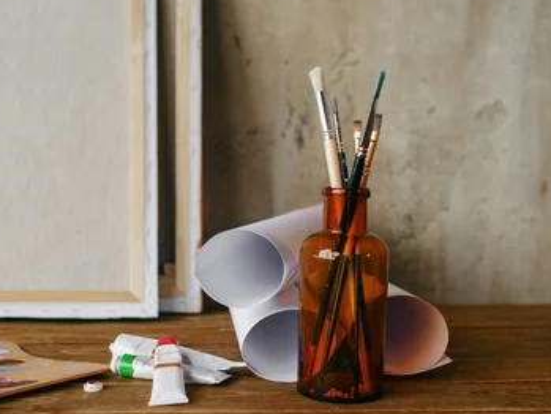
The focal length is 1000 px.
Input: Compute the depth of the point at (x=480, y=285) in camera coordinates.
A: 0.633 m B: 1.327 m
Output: B
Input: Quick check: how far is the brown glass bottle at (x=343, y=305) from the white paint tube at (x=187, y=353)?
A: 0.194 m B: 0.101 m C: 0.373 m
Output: A
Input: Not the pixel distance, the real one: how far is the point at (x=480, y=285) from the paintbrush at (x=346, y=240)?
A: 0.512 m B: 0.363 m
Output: A
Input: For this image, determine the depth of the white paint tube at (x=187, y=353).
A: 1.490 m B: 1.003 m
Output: B
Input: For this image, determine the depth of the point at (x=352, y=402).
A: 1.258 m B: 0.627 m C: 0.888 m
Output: C
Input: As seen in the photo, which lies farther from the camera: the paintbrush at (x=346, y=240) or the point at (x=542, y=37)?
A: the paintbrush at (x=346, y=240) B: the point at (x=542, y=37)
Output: B
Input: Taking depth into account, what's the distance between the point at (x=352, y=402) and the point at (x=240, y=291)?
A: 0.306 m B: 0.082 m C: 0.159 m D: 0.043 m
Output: C
